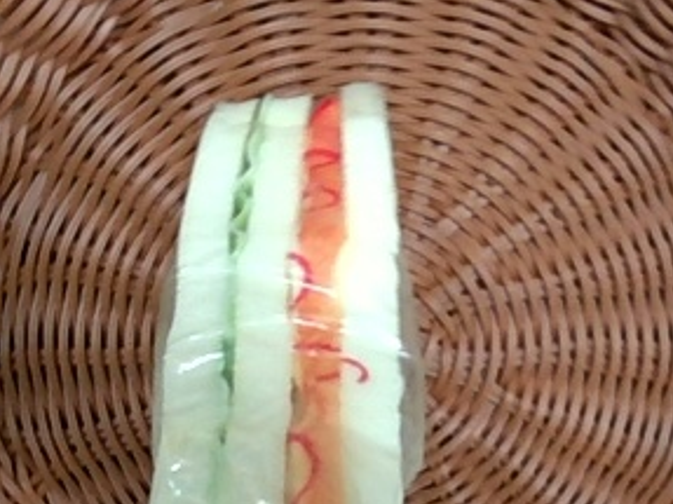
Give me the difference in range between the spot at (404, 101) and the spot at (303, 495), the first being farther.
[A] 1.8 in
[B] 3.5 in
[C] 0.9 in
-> [B] 3.5 in
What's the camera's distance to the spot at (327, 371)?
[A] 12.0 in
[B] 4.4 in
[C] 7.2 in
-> [C] 7.2 in
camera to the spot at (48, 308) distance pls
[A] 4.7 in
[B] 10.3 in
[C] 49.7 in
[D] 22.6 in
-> [B] 10.3 in
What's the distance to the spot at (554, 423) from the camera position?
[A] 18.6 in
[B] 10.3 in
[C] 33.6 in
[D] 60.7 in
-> [B] 10.3 in
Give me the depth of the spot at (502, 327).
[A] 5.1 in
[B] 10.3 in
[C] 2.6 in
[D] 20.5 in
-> [B] 10.3 in
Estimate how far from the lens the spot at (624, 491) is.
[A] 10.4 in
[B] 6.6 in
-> [A] 10.4 in
